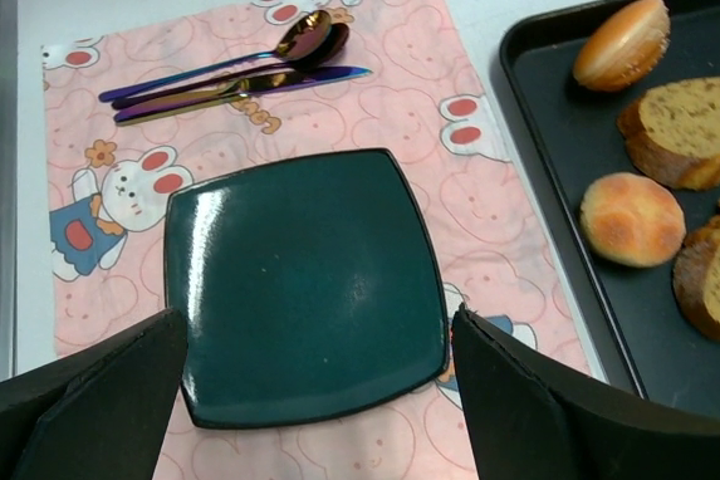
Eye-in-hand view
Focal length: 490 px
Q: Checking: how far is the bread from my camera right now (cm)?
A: 35.0 cm.
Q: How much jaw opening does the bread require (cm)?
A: 4.9 cm.
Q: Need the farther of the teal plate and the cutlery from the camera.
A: The cutlery.
